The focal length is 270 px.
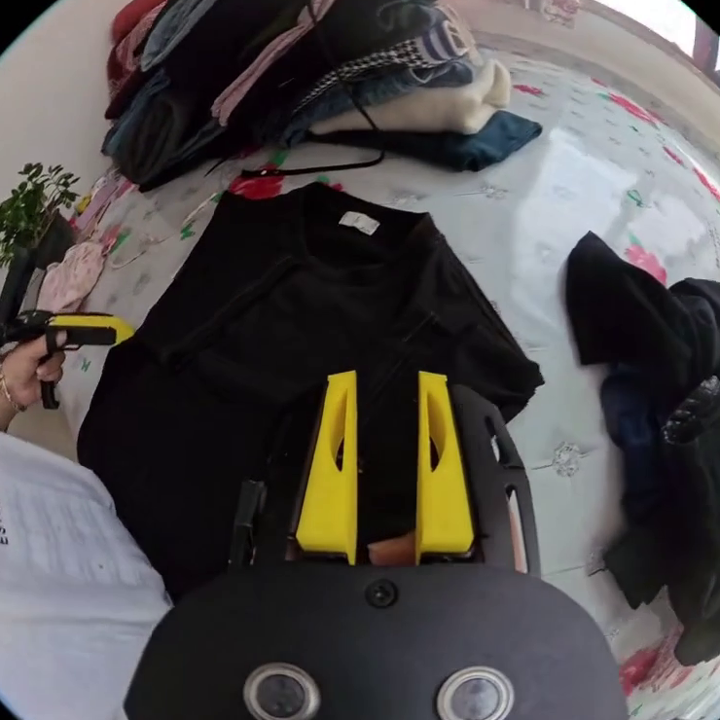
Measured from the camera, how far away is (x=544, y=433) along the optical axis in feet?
0.717

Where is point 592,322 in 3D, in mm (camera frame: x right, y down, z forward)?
(243, -45, 223)

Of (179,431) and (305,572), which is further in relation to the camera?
(179,431)

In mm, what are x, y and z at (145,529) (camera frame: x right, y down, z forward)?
(-296, 221, 257)

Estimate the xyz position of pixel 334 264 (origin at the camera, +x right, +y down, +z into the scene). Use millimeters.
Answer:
(-32, -116, 320)

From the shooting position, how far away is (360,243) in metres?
0.318

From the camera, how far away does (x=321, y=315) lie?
0.296 metres

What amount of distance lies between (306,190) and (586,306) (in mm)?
377

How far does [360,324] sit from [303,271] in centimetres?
10.4

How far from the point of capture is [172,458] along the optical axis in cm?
28.0

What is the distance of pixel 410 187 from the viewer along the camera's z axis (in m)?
0.350

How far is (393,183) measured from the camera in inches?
14.13

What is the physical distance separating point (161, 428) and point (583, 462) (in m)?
0.490

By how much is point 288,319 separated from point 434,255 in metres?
0.174

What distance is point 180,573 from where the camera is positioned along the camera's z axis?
23.0cm

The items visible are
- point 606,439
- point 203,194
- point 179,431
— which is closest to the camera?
point 606,439

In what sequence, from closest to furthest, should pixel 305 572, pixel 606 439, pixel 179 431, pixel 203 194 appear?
pixel 305 572 < pixel 606 439 < pixel 179 431 < pixel 203 194

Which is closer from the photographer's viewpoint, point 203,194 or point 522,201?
point 522,201

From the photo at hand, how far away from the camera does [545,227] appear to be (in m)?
0.289

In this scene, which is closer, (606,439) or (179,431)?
(606,439)

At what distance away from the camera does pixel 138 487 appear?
27.6 centimetres

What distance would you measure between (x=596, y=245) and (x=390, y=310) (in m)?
0.266

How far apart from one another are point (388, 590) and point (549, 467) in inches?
9.71
